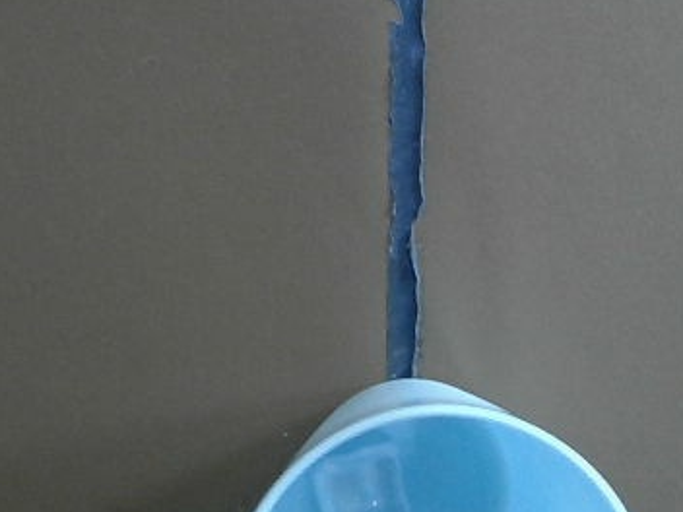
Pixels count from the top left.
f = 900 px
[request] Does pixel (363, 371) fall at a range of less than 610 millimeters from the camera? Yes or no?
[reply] Yes.
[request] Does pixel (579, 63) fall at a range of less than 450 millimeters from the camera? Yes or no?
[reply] Yes.
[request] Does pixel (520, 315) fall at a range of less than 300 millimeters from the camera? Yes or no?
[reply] Yes.
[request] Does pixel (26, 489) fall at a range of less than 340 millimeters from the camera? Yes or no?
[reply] Yes.
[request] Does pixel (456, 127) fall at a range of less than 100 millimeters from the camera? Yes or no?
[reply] No.
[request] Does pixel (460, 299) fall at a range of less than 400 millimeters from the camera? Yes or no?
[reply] Yes.
